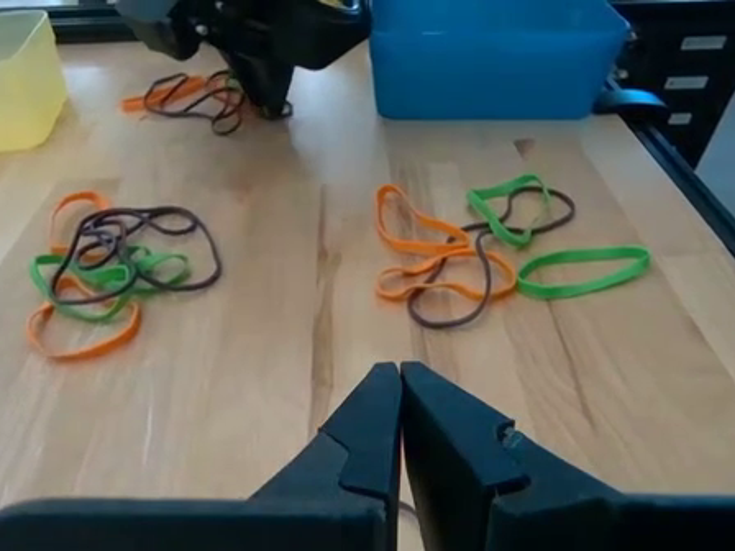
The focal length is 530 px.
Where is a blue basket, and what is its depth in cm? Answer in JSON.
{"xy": [474, 58], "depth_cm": 37.9}
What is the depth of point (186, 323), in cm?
27.1
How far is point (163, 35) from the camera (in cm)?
31.8
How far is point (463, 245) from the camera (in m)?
0.301
